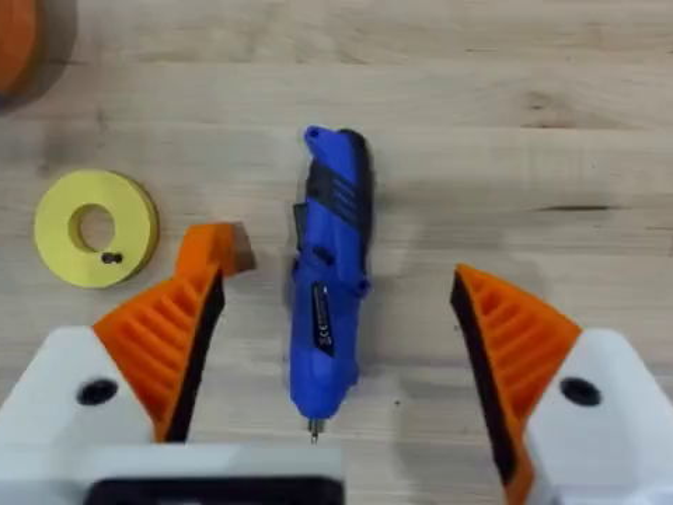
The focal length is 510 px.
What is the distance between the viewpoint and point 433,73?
0.379 metres

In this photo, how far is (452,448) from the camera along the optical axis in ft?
1.284

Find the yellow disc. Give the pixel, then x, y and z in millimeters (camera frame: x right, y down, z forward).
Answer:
[96,227], at (-185, -19, 389)

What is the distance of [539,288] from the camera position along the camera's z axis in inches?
15.12

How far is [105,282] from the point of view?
0.377 meters

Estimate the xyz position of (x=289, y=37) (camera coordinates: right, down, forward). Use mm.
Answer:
(-35, -161, 380)

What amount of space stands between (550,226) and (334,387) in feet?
0.645

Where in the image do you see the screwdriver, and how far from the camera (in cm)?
[331, 316], 34.7 cm

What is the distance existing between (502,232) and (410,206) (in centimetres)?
7.1

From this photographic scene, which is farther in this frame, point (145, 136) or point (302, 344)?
point (145, 136)

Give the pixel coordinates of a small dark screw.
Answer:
(111, 260)

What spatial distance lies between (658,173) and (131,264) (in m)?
0.391

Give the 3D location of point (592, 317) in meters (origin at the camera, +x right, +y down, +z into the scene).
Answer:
(0.188, 0.048, 0.384)

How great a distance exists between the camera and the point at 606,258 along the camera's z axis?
382 millimetres

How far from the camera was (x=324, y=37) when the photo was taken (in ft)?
1.246

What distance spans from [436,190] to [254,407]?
216 mm

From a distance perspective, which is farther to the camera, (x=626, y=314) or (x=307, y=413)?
(x=626, y=314)

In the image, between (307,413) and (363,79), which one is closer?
(307,413)

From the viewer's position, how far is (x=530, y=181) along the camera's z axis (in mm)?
381

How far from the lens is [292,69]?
0.381 metres
